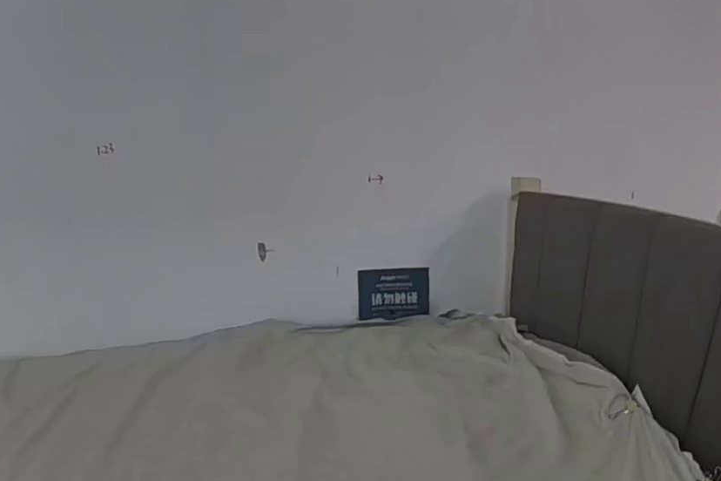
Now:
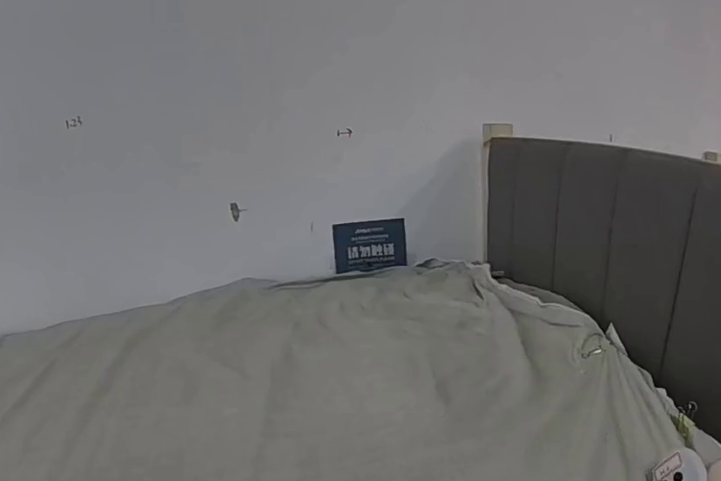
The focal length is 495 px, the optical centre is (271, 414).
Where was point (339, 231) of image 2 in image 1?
[364, 277]
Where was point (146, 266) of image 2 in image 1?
[169, 300]
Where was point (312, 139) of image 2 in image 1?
[343, 184]
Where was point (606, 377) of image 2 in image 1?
[634, 440]
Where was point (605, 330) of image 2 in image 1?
[631, 391]
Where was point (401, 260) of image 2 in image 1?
[424, 309]
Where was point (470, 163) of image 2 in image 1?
[497, 215]
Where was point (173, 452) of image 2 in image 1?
out of view
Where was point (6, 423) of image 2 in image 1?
[24, 454]
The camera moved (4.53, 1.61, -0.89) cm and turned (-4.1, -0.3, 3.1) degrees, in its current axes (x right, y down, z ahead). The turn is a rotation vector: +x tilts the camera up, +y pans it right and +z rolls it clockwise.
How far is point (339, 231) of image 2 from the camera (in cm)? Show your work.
In image 1: (364, 277)
Lens distortion: too large to triangulate
Depth by eye ~ 113.0 cm
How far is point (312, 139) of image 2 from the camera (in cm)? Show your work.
In image 1: (343, 184)
Lens distortion: too large to triangulate
Depth by eye ~ 101.9 cm
